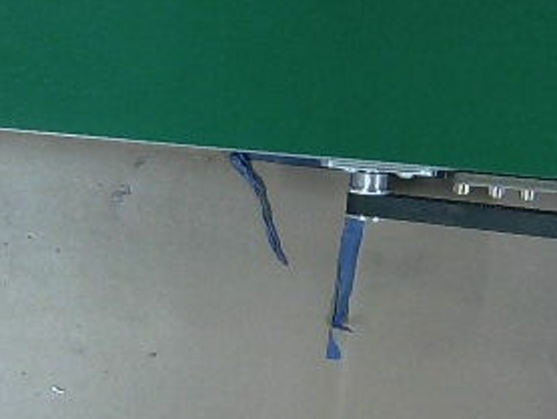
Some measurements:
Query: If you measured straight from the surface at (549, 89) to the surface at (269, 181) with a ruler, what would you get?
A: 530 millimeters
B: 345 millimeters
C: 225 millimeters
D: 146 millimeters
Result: D
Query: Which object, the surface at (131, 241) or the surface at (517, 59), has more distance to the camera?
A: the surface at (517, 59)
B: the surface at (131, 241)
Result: B
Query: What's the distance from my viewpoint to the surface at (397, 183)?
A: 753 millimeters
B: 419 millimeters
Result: B
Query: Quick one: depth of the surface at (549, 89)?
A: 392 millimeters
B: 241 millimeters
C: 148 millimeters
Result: A
